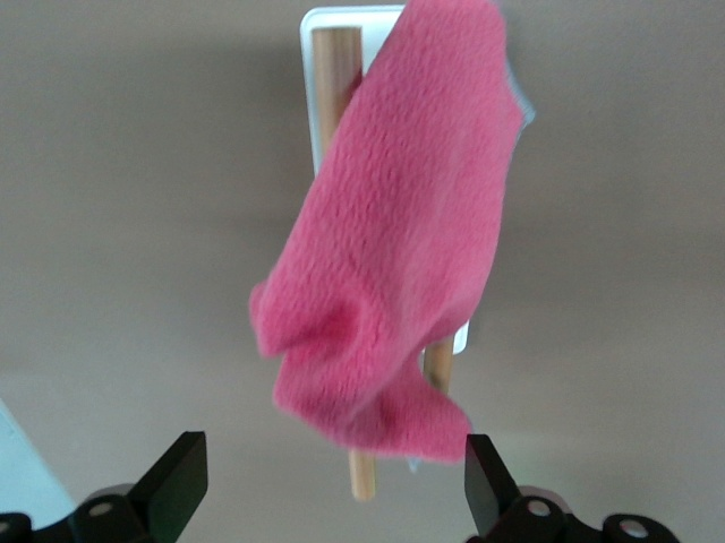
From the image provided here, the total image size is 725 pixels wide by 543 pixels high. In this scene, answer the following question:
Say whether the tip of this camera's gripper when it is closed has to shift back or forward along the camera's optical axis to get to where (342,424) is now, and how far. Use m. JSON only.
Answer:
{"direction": "back", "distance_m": 0.020}

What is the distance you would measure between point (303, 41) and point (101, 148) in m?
0.150

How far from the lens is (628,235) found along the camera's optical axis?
28.6 centimetres

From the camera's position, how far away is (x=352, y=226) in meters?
0.123

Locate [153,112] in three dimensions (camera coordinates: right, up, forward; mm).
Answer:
(-128, 99, 263)

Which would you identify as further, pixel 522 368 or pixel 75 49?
pixel 522 368

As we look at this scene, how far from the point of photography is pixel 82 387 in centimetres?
41.5

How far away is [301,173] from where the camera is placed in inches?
10.95

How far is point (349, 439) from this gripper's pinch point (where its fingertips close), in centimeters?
1.4

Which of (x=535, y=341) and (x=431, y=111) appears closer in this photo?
(x=431, y=111)

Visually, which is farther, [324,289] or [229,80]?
[229,80]

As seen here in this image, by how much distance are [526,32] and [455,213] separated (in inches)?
5.59

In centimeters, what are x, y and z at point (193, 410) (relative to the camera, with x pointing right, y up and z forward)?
(-16.7, -12.9, 42.1)

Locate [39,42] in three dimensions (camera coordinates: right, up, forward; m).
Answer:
(-0.184, 0.132, 0.245)

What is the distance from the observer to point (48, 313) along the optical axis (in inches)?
14.29

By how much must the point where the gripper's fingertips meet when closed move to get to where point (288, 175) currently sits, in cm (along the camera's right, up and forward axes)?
(-3.9, 12.6, 11.5)

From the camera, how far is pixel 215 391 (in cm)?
40.4

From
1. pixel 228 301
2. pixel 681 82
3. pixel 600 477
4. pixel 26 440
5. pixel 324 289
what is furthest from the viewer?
pixel 26 440

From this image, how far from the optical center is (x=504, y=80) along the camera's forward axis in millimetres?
147

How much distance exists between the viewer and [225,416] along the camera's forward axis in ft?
1.389

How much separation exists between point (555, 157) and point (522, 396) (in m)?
0.211

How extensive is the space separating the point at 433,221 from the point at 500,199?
0.040 meters

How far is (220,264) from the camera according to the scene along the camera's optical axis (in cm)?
32.2

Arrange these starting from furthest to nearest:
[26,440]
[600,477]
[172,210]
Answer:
[26,440] > [600,477] > [172,210]

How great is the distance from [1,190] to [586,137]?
0.383 meters

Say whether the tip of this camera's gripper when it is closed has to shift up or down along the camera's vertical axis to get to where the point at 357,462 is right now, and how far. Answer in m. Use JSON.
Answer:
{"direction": "down", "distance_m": 0.034}

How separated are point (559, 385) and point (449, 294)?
0.263m
